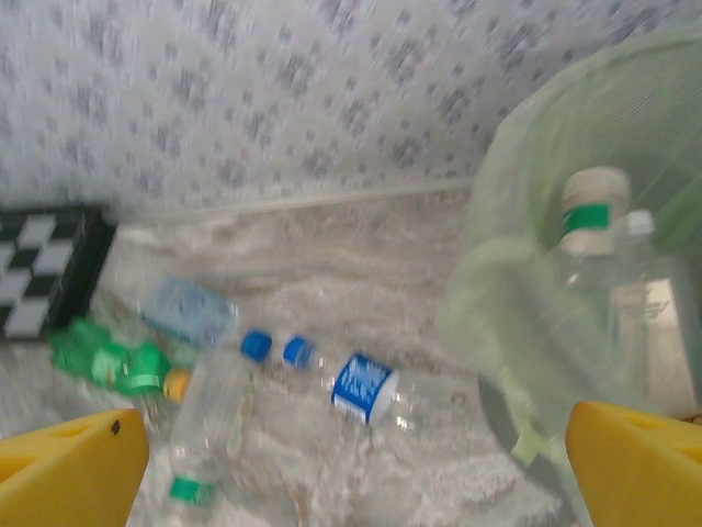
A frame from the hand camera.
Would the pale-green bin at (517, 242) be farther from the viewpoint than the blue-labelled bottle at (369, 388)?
No.
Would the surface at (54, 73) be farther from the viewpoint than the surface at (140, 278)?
No.
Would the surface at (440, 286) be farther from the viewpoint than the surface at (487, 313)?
Yes.
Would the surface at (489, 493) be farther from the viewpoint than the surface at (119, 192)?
No.
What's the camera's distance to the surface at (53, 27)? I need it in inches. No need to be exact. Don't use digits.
Sixteen inches.
